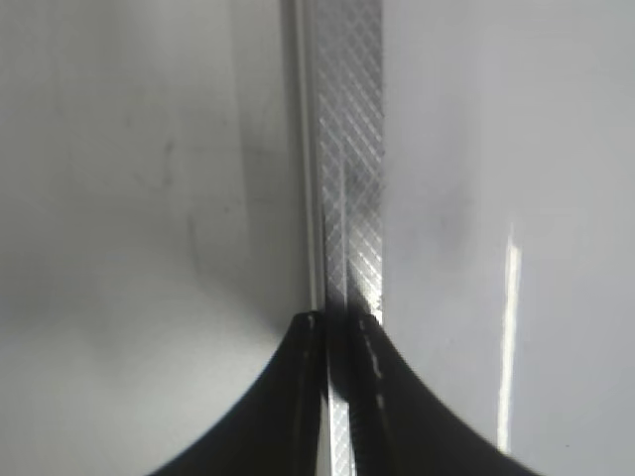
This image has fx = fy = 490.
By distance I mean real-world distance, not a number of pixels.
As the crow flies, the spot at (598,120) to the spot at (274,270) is 8.9 cm.
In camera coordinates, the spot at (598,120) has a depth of 12.4 cm.
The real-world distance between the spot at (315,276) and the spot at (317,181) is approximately 2.3 cm.
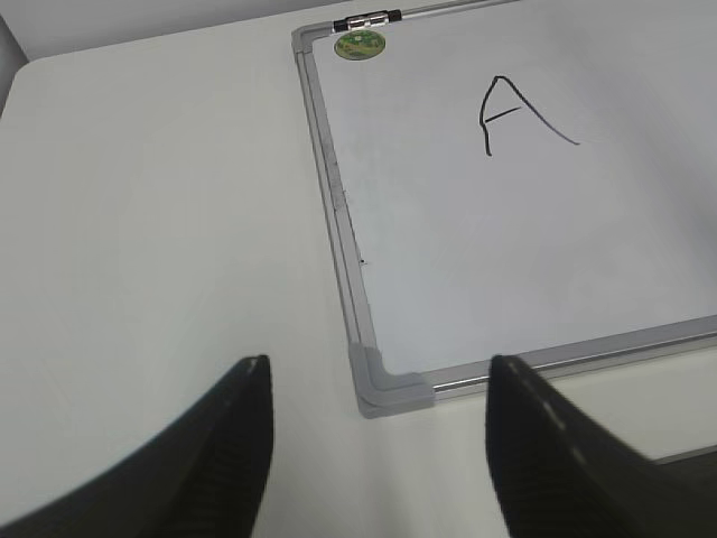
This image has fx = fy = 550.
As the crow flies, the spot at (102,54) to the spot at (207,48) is 12.4 cm.
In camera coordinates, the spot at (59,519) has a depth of 6.4 cm.
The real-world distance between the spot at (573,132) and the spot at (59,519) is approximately 49.1 cm.
